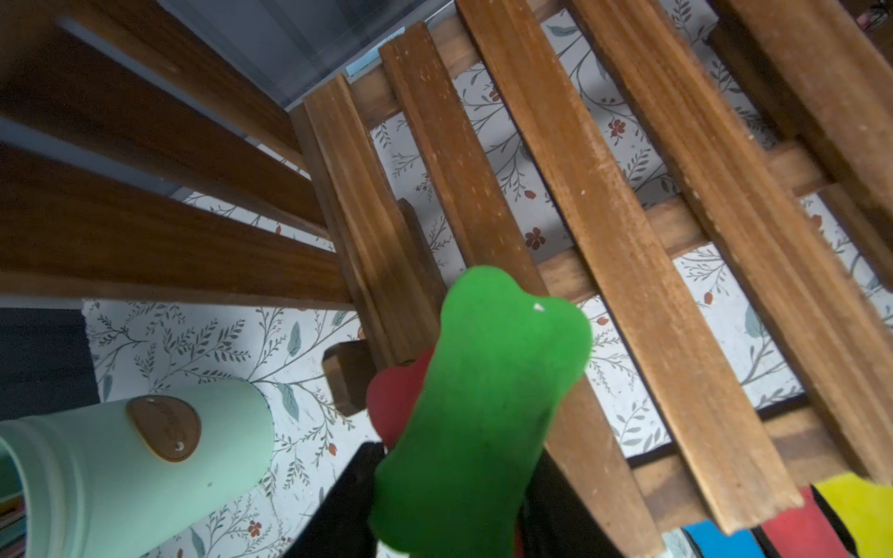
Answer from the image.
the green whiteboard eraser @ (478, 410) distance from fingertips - 31 millimetres
